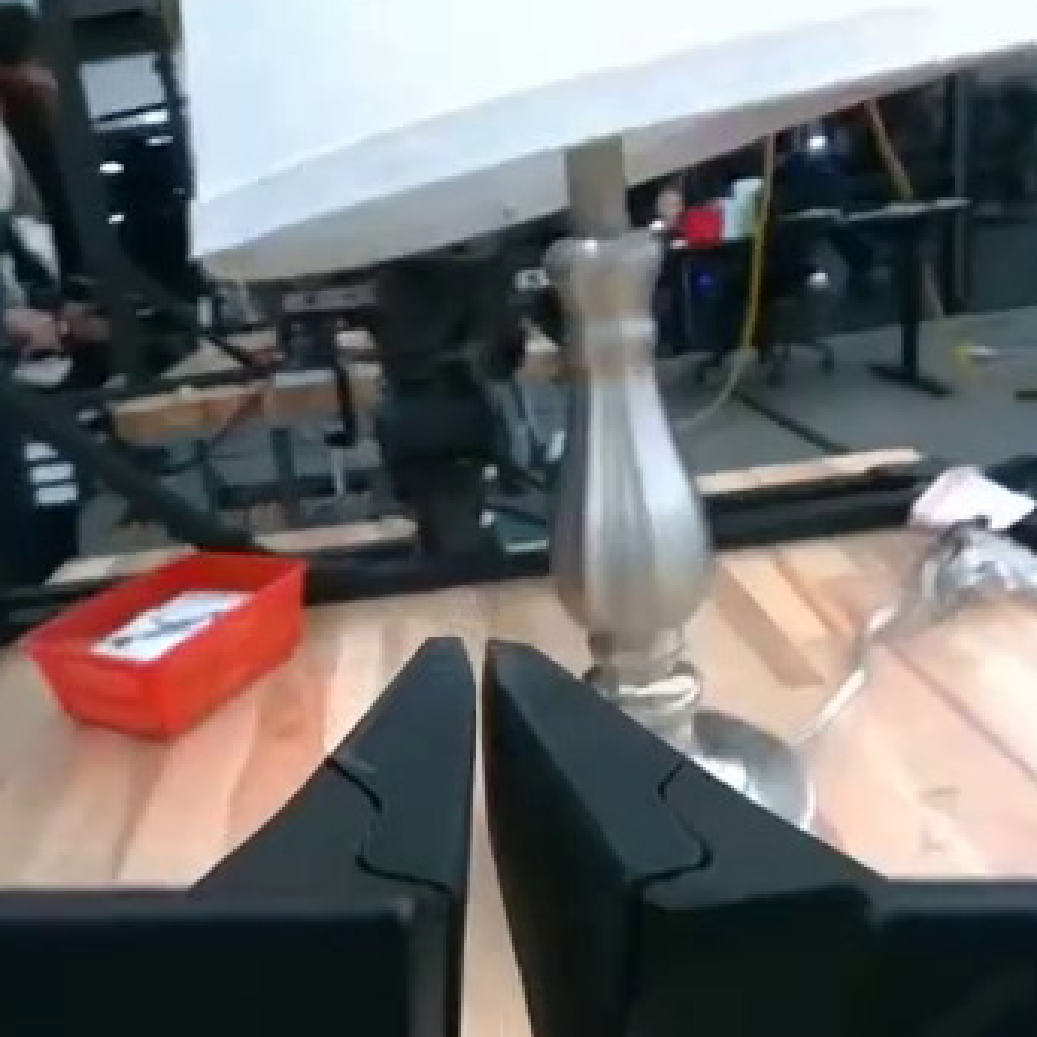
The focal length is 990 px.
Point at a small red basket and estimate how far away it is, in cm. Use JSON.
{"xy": [150, 698], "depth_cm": 53.9}
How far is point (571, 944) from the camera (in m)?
0.07
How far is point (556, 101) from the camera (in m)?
0.21
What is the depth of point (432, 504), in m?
0.71
